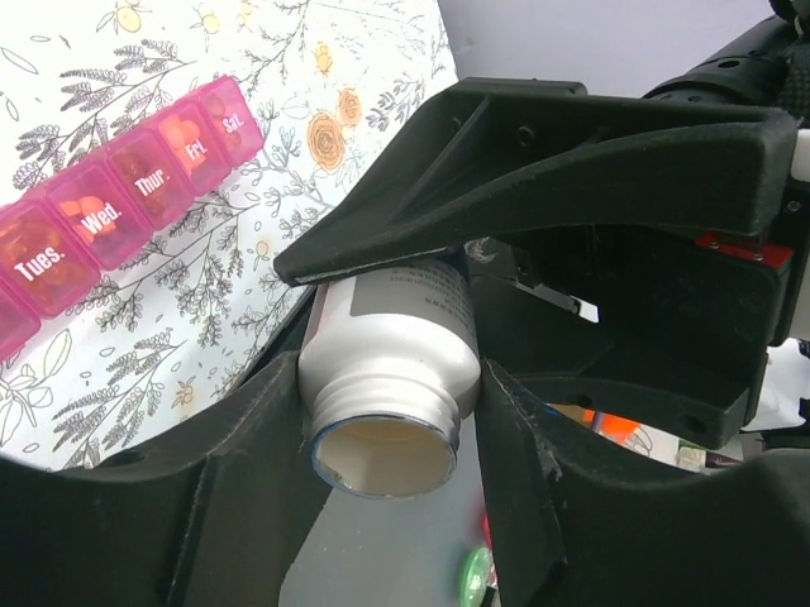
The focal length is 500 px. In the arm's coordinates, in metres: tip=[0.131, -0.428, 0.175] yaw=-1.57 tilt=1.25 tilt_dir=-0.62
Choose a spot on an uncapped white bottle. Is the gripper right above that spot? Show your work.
Uncapped white bottle: at (405, 323)
Going straight down, the gripper lands at: (104, 346)
Gap right in the image ≈ -0.024 m (as if seen from straight overhead; perspective puts the point's pixel right of the landing spot)
Gap up in the image ≈ 0.014 m
Image right, in the arm's axes = (cos(yaw), sin(yaw)) = (cos(-1.57), sin(-1.57)) = (0.001, -1.000)
Image up, in the arm's axes = (-sin(yaw), cos(yaw)) = (1.000, 0.001)
Move = gap right * image right + gap up * image up = -0.024 * (0.001, -1.000) + 0.014 * (1.000, 0.001) = (0.014, 0.024) m
New position = tip + move = (0.131, -0.428) + (0.014, 0.024) = (0.145, -0.404) m
Distance to move = sqrt(0.014^2 + 0.024^2) = 0.028 m
Lined up (within 0.02 m)? 0.028 >= 0.02, so no
